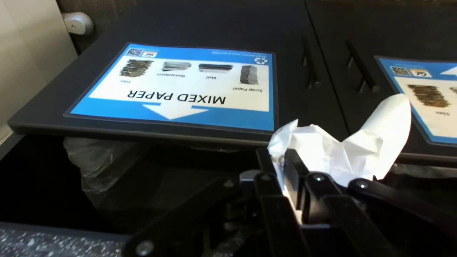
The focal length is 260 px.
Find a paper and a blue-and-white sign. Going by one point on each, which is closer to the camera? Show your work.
Paper: at (361, 157), depth ≈ 15.9 cm
Blue-and-white sign: at (195, 86), depth ≈ 40.7 cm
Compare the depths: 15.9 < 40.7
Answer: paper
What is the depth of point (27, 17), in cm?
77.8
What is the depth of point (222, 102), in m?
0.378
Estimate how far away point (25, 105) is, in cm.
36.5
